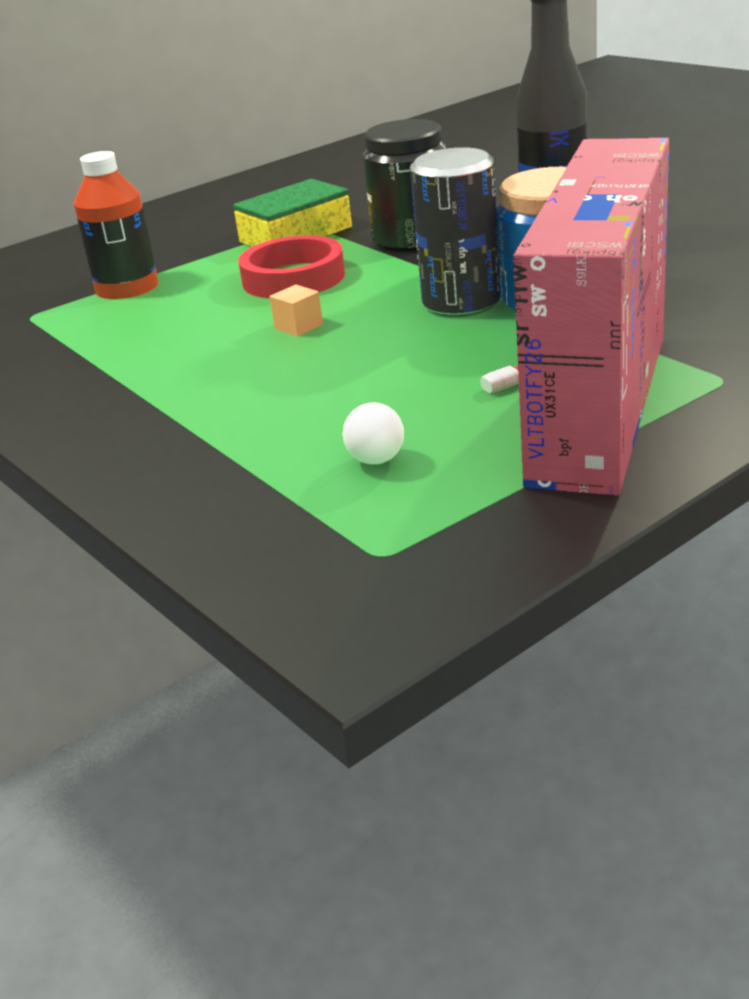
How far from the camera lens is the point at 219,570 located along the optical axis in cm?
67.5

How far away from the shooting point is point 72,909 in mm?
1326

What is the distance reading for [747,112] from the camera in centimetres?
137.6

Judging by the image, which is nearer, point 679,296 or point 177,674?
point 679,296

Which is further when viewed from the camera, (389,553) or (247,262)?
(247,262)

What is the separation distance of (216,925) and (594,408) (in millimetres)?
866

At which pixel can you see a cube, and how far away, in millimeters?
(296, 310), 941 millimeters

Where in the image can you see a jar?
[394, 178]

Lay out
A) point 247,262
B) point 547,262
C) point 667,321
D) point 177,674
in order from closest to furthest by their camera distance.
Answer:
point 547,262 → point 667,321 → point 247,262 → point 177,674

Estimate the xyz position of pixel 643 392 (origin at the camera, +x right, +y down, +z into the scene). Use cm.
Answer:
(17.9, -7.1, 77.2)

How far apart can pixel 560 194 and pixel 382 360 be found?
0.738ft

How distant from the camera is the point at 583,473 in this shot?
0.70 metres

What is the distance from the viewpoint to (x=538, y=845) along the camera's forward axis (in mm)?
1335

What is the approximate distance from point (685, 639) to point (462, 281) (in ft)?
2.82

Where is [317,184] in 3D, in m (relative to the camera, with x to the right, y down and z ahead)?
(-0.058, -0.318, 1.168)

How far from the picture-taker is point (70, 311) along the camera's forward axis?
1051mm

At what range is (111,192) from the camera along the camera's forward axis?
1.02 meters

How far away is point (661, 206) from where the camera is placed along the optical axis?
784mm

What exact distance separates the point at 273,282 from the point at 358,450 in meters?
0.33
